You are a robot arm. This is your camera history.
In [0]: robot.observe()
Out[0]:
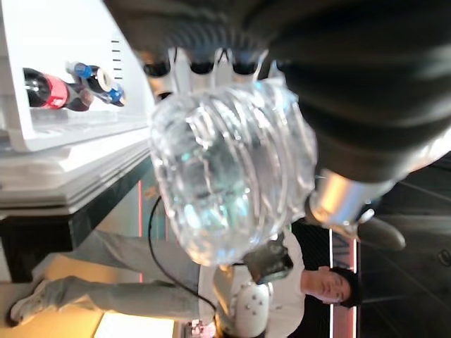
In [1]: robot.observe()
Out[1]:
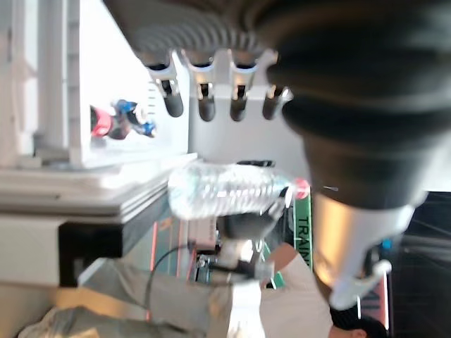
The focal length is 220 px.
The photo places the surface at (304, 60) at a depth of 6.1 cm.
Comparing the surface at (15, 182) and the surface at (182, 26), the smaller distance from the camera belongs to the surface at (182, 26).
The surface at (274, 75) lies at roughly 7.0 cm from the camera.
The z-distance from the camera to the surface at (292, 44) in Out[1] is 6.0 cm.
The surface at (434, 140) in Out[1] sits 6.1 cm from the camera.
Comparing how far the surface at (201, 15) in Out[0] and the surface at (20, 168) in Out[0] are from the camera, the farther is the surface at (20, 168) in Out[0].
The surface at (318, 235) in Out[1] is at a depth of 11.4 cm.
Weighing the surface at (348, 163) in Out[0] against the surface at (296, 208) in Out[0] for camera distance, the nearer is the surface at (348, 163) in Out[0].
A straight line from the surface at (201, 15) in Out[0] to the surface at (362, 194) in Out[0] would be 8.1 cm long.
